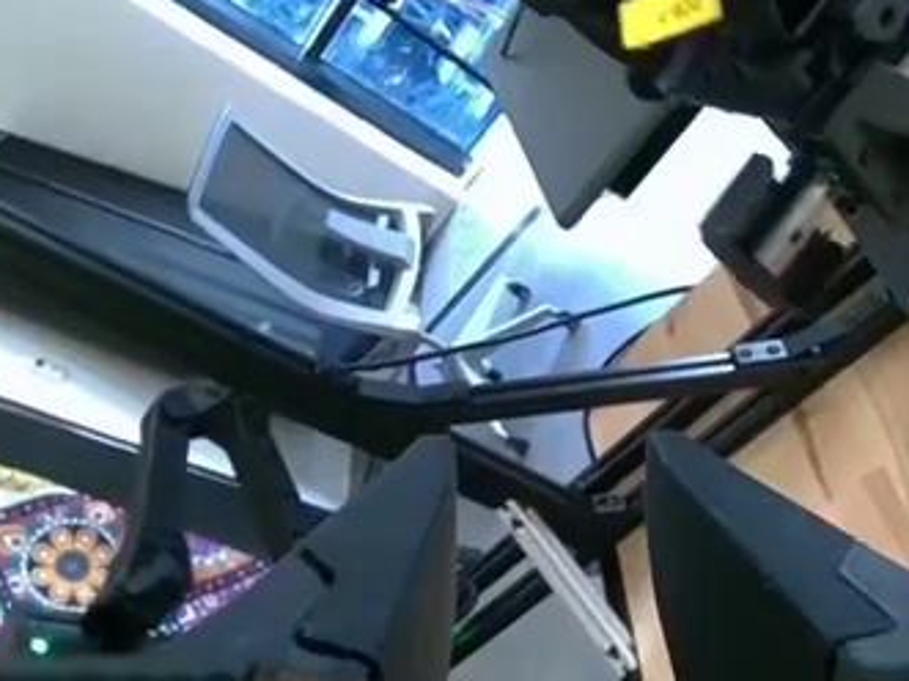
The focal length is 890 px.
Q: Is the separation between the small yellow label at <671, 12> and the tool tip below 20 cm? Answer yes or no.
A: No
